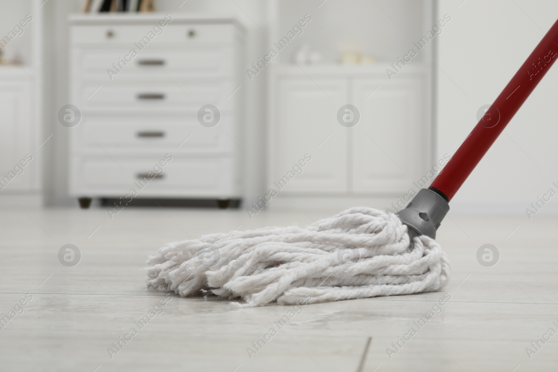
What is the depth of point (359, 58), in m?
3.043
